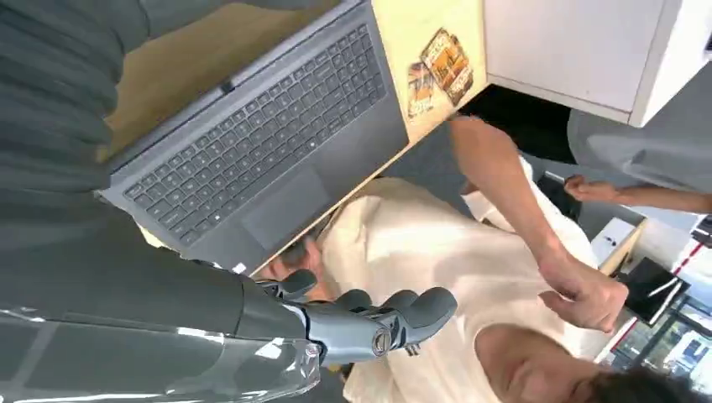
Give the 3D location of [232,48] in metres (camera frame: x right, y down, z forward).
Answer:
(-0.132, -0.166, 0.384)

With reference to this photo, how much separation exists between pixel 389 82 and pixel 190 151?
0.292m

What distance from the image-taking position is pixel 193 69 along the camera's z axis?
371mm

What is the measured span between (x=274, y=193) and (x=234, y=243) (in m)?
0.086

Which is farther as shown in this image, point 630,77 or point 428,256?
point 428,256

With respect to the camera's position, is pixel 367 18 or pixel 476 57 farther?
pixel 476 57

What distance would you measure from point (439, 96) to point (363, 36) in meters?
0.216

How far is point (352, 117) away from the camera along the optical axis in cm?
52.1

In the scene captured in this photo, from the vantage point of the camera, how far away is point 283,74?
1.377 ft

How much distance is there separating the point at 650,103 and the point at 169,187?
609 mm

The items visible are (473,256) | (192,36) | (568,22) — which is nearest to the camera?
(192,36)

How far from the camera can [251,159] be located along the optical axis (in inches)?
17.78

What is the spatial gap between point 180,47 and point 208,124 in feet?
0.260

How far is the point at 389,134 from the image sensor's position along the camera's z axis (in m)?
0.588

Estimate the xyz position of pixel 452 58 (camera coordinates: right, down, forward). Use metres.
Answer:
(0.159, -0.242, 0.599)

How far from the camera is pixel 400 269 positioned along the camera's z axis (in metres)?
0.681

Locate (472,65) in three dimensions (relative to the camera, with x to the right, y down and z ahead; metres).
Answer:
(0.203, -0.245, 0.636)

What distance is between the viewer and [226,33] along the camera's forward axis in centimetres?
37.4

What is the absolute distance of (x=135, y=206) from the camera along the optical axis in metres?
0.387

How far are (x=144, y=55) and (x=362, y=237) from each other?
0.501 meters

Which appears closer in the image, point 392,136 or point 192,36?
point 192,36

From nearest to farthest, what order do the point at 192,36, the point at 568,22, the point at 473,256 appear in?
the point at 192,36 → the point at 568,22 → the point at 473,256

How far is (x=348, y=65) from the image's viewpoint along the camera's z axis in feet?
1.541
